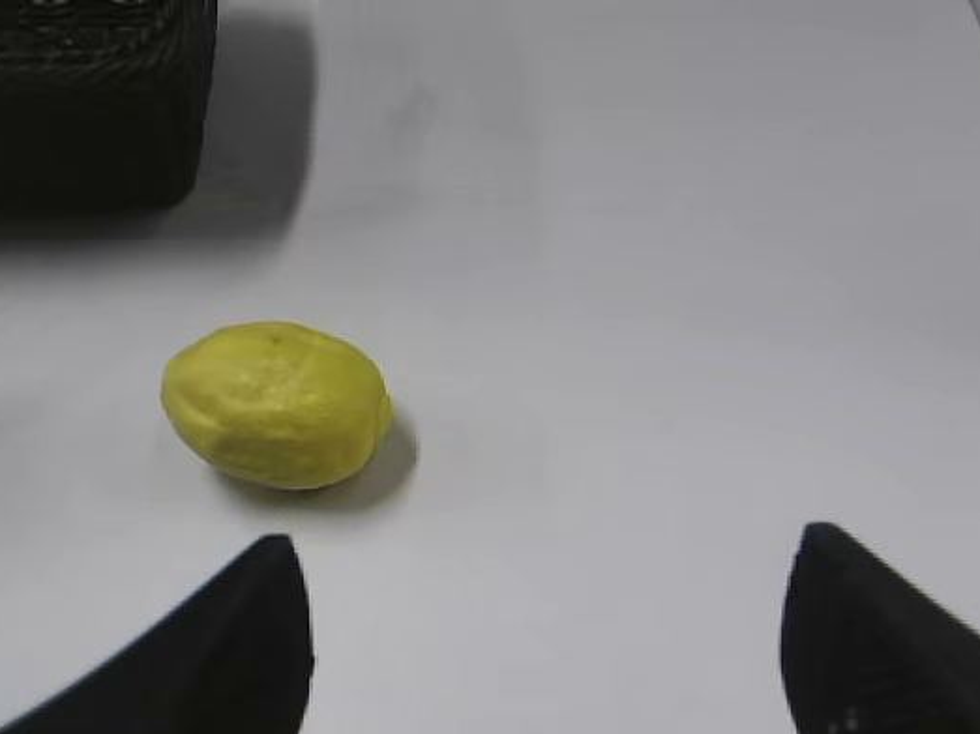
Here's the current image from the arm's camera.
Horizontally, the lemon is offset from the gripper to the left.
Depth-wise, along the approach, the lemon lies in front of the fingers by 211 mm.
